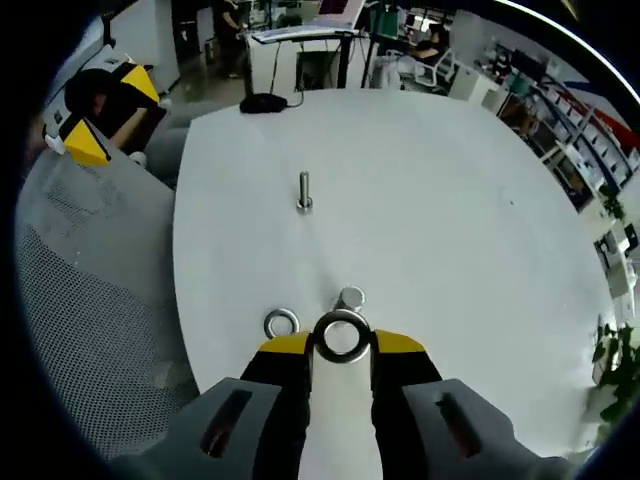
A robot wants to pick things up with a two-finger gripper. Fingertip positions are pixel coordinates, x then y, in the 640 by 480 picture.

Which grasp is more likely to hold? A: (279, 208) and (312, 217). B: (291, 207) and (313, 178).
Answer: B

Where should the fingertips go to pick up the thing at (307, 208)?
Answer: [[287, 197], [321, 188]]

